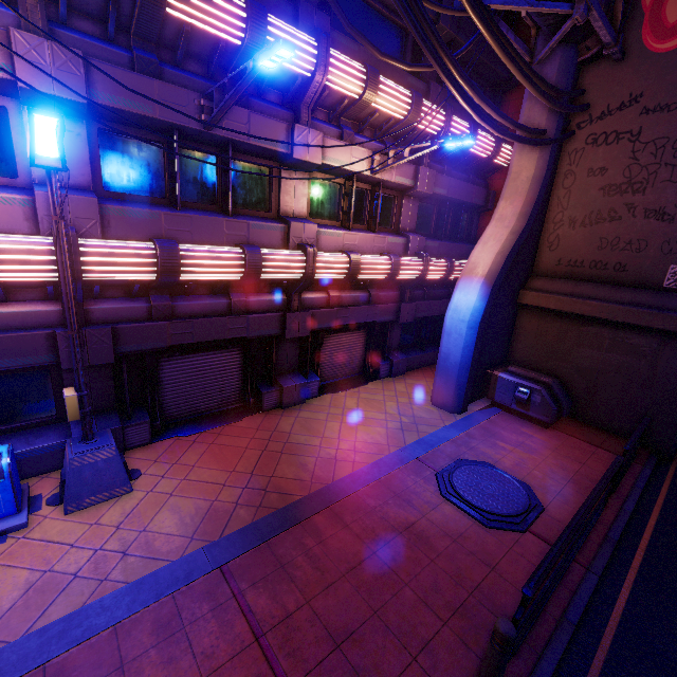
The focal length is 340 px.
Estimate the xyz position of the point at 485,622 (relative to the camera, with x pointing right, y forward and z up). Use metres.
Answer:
(2.11, 4.87, -4.08)

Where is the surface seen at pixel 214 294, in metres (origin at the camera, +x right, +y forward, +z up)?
(-3.13, 8.52, 1.11)

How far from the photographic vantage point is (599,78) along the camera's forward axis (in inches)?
402

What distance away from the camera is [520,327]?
12.4 m

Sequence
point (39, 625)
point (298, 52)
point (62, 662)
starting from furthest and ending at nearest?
point (298, 52)
point (39, 625)
point (62, 662)

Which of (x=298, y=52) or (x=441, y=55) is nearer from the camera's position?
(x=441, y=55)

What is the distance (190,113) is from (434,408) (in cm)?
1023

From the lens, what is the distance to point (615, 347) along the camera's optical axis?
10.3 meters

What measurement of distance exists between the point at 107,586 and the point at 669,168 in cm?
1558

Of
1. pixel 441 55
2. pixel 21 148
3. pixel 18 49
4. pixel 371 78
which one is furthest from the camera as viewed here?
pixel 371 78

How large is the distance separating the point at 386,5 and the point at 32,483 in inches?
579

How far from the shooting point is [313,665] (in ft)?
13.8

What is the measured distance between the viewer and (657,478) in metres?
8.88

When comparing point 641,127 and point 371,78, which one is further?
point 641,127

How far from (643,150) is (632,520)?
32.4 feet

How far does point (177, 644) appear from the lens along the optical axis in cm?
430

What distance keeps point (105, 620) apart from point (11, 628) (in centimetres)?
110

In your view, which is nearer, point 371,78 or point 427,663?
point 427,663

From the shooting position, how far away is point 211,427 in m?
8.98

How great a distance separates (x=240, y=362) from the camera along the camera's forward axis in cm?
978

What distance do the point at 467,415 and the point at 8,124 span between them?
1269 cm

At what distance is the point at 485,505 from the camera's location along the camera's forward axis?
6.98m

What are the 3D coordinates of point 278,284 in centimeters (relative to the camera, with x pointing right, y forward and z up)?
(-169, 958, 154)
